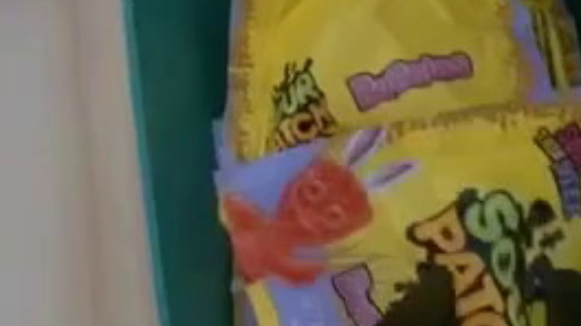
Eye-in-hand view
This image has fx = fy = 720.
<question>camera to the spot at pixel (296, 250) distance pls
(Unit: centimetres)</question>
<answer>Estimated at 13.6 centimetres.</answer>
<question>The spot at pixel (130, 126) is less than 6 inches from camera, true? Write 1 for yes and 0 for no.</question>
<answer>0</answer>
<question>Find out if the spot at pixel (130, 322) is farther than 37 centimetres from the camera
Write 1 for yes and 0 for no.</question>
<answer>0</answer>
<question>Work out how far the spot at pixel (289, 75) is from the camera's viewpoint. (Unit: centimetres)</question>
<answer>14.6 centimetres.</answer>
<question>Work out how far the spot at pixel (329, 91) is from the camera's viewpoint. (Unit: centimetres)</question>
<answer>Roughly 13.9 centimetres.</answer>
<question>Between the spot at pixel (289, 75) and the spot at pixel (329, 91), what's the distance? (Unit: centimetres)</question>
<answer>Somewhere around 1.1 centimetres.</answer>
